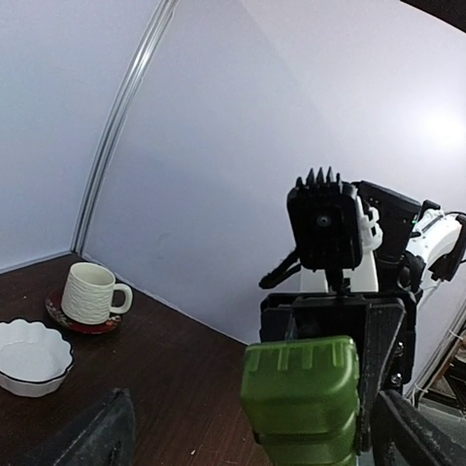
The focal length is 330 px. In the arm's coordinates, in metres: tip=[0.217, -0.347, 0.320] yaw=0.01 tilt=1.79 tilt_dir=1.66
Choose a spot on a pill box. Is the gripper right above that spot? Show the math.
Pill box: at (300, 398)
Spot straight below the gripper: (254, 412)
Error right in the picture ≈ 0.011 m
Error up in the picture ≈ 0.000 m
Picture right, in the arm's axes = (cos(yaw), sin(yaw)) = (cos(0.01), sin(0.01)) = (1.000, 0.010)
Picture up, in the arm's axes = (-sin(yaw), cos(yaw)) = (-0.010, 1.000)
Move = error right * picture right + error up * picture up = 0.011 * (1.000, 0.010) + 0.000 * (-0.010, 1.000) = (0.011, 0.000) m
Target = tip + move = (0.217, -0.347) + (0.011, 0.000) = (0.228, -0.347) m
Length of the move = sqrt(0.011^2 + 0.000^2) = 0.011 m
Lined up (within 0.02 m)? 0.011 < 0.02, so yes
